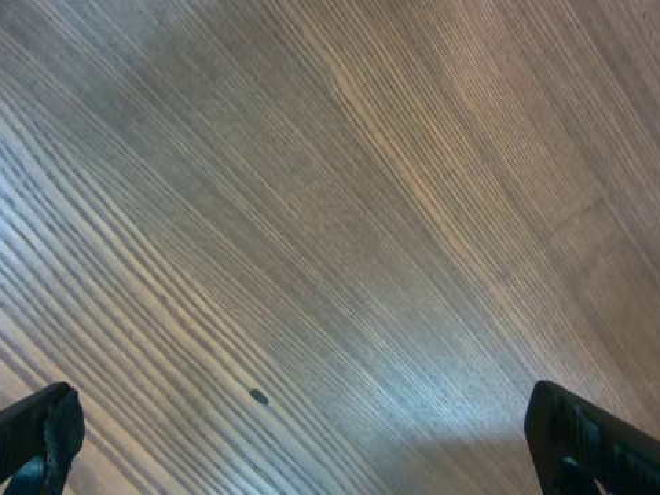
Depth to pixel (267, 356), please. In cm, please. Tell me briefly. Somewhere near 25.6cm.
Depth estimate for pixel (136, 157), please. In cm, please. Tell me briefly. Approximately 21.7cm.
Tell me the distance from the viewpoint to pixel (521, 318). In cm, please. Tell me briefly. I'd say 29.3cm.
From the camera, how far is pixel (470, 301), in cm? Tell me briefly. That's 28.1cm.
